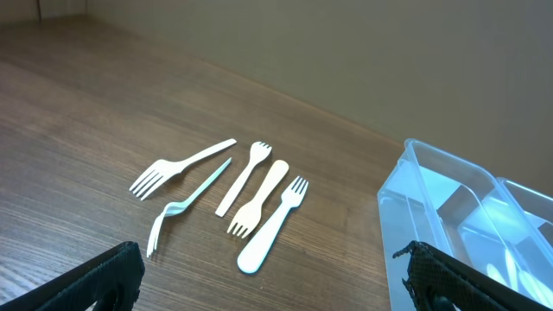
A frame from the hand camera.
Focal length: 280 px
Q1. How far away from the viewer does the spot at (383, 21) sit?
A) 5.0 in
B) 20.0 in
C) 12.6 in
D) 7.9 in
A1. B) 20.0 in

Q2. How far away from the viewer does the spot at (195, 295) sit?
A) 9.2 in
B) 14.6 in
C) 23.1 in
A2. A) 9.2 in

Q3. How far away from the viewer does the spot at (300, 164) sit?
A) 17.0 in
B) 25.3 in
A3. A) 17.0 in

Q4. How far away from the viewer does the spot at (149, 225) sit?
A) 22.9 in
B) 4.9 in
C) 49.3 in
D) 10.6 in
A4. D) 10.6 in

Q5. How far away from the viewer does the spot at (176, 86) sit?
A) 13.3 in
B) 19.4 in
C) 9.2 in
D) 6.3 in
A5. B) 19.4 in

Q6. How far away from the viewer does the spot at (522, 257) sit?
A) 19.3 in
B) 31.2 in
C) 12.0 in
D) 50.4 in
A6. C) 12.0 in

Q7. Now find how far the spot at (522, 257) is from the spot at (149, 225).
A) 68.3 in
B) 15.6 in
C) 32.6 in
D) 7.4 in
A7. B) 15.6 in

